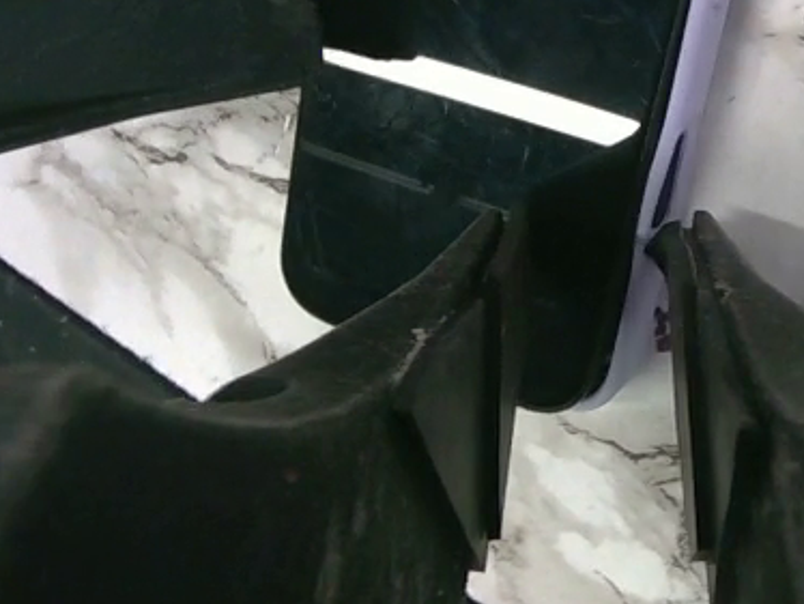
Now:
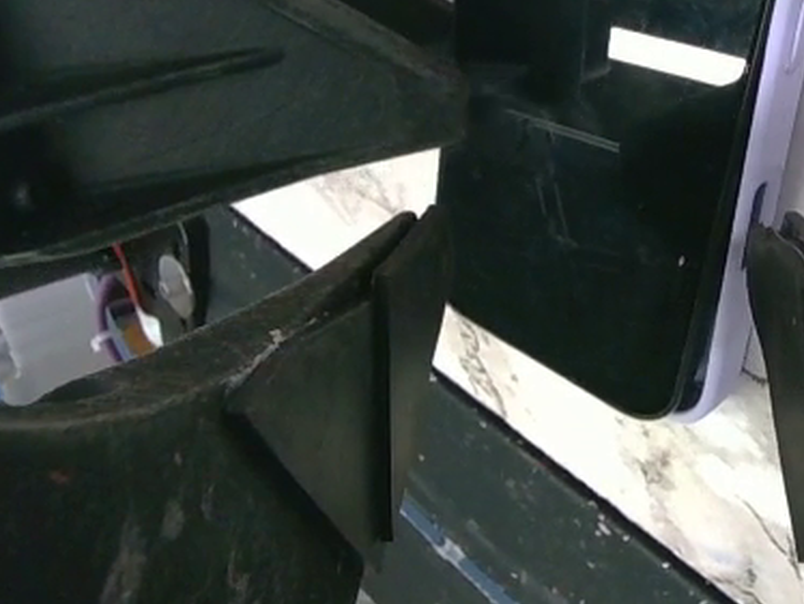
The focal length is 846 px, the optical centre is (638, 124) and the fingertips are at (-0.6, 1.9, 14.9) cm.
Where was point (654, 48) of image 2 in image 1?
[539, 102]
